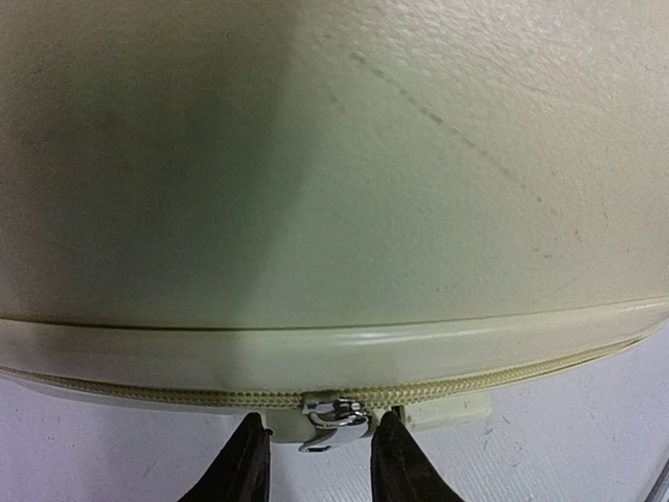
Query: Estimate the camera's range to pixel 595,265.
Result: 66 mm.
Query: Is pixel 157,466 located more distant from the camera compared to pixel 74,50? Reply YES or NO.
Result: YES.
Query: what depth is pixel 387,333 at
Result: 67 mm.
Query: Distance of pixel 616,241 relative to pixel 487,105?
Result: 51 mm.
